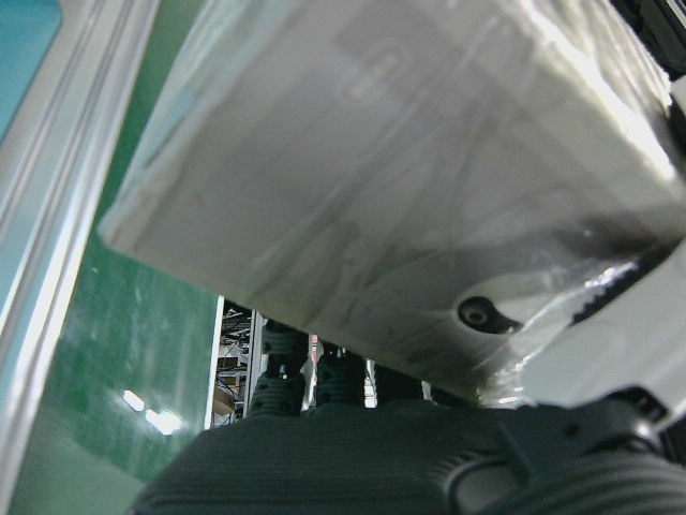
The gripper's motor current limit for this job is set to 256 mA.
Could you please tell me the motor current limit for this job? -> 256 mA
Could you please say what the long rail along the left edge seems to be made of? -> Metal, probably aluminium
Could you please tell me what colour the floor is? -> Green
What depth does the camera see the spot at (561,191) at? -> Roughly 89 millimetres
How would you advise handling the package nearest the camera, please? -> Grip gently, avoid tearing the wrapping
